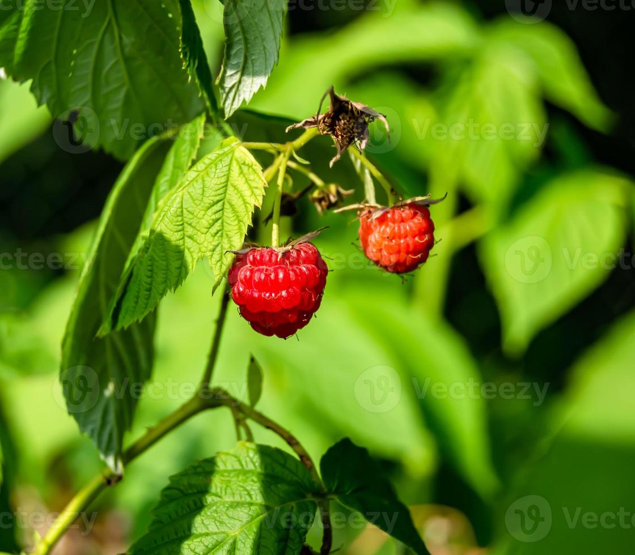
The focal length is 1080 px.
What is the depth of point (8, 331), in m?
0.28
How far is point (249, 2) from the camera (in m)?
0.20
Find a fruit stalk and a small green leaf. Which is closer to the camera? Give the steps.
Fruit stalk: at (279, 198), depth ≈ 20.0 cm
Small green leaf: at (118, 352), depth ≈ 23.2 cm
Compare the depths: 20.0 < 23.2
Closer: fruit stalk
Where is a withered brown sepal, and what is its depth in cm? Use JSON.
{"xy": [343, 123], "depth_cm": 19.4}
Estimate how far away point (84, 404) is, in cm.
22.8
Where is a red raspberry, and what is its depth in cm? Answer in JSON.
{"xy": [279, 287], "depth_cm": 19.5}
